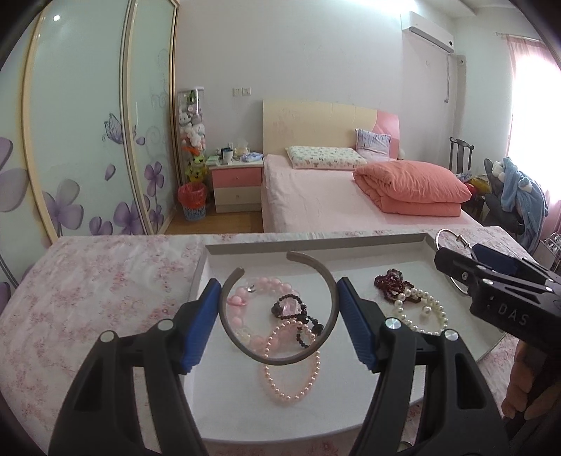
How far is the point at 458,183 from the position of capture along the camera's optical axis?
100.4 centimetres

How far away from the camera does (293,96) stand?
1817 millimetres

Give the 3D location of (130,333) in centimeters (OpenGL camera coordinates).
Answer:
(-15.6, -10.9, -16.6)

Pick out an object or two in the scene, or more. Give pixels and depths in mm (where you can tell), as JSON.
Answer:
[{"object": "white tray", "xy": [316, 245], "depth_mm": 270}, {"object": "pink bead bracelet", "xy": [266, 282]}, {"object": "pink bed", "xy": [333, 196], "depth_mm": 1253}, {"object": "dark bead bracelet", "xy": [305, 330]}, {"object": "pink pearl bracelet", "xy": [295, 386]}, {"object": "dull grey open cuff bangle", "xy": [245, 347]}]

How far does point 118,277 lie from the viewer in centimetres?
23.1

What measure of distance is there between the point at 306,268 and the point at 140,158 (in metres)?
1.51

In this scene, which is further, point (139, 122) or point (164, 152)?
point (164, 152)

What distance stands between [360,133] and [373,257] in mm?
2000

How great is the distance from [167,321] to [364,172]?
1.48m

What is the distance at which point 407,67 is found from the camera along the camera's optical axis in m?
1.65

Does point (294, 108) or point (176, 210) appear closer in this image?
point (294, 108)

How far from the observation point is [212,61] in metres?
1.53

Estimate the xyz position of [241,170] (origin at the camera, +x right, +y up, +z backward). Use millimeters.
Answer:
(-324, 501, -1778)

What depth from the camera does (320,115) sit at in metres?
1.87

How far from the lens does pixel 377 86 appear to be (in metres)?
1.78

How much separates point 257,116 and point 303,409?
2165 mm

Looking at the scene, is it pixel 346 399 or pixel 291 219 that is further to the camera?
pixel 291 219

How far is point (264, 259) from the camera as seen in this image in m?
0.26
